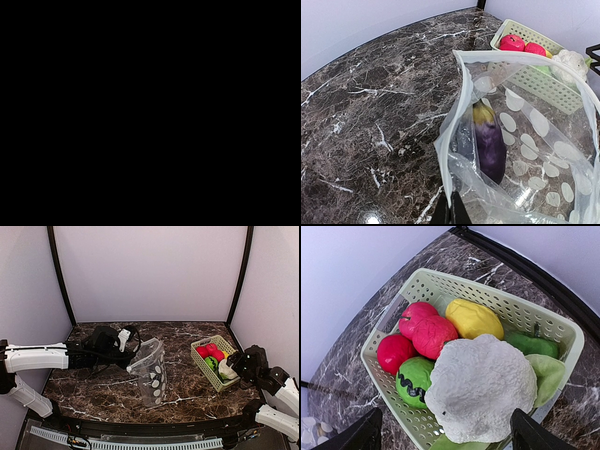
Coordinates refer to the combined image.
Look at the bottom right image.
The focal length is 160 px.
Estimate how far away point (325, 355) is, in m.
0.651
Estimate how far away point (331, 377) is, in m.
0.508
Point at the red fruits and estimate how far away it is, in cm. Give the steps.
Location: (434, 335)
Edge pixels: (417, 350), (448, 320)
Size in the image = √((448 − 417)² + (350 − 320)²) = 43 px
Real size ≈ 6.2 cm
Depth = focal length × real size ÷ size in the image = 160 × 6.2 ÷ 43 = 23.1 cm
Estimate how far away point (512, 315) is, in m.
0.201
